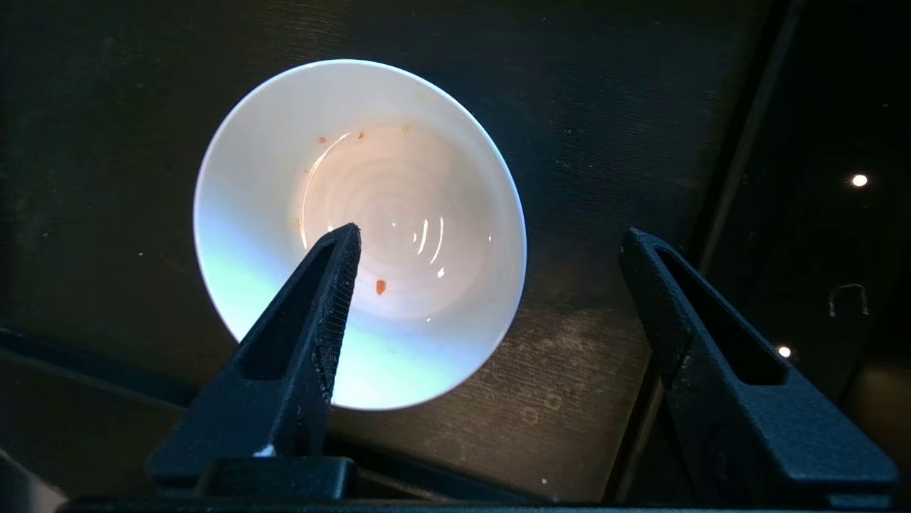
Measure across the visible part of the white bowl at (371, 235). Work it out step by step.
True span ≈ 13.0 cm
Opposite edges: (215, 132), (508, 327)
Span in the image = √((508 − 215)² + (327 − 132)²) = 352 px
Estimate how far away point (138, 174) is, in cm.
23.4
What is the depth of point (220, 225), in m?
0.182
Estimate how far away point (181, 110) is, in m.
0.220
